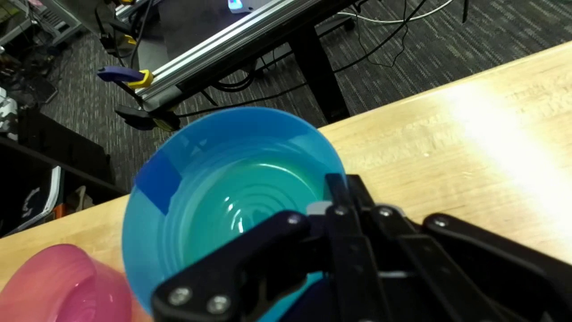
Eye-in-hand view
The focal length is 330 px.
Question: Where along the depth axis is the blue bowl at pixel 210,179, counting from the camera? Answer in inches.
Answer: Around 8.5 in

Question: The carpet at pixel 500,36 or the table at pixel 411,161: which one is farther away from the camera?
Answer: The carpet

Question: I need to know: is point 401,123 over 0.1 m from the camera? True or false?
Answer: True

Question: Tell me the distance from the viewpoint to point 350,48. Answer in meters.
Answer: Around 1.542 m

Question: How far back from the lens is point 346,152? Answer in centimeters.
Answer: Around 25.7 cm

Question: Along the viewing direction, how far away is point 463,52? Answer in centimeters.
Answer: Around 131.5 cm

